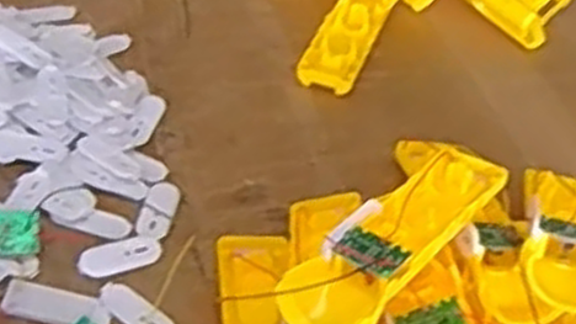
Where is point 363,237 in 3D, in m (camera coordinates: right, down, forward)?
(0.040, 0.039, 0.495)

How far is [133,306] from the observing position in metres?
0.54

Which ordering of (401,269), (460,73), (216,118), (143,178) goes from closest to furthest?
(401,269) < (143,178) < (216,118) < (460,73)

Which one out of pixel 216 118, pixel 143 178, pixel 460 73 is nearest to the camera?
pixel 143 178

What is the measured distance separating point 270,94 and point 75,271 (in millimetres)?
223

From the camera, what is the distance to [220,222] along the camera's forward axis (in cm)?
59.5

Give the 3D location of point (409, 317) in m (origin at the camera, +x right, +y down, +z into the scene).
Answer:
(0.064, 0.082, 0.501)

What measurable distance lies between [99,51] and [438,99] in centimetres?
25.8

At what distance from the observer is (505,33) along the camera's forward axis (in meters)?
0.79

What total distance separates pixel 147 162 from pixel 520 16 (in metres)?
0.34

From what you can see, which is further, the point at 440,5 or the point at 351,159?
the point at 440,5

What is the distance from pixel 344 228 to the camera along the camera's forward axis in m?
0.50

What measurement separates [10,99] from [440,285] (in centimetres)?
30.5

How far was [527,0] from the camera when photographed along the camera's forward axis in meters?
0.78

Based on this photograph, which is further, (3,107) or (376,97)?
(376,97)

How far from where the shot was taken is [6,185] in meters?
0.57

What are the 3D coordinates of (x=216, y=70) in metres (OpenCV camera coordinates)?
(-0.055, -0.069, 0.712)

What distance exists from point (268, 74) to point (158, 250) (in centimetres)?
20.2

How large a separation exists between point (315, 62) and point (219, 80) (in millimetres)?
73

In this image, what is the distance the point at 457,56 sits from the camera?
764 millimetres

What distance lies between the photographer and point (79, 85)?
2.128 feet

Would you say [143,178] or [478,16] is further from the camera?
[478,16]

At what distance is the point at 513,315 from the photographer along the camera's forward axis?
20.72 inches
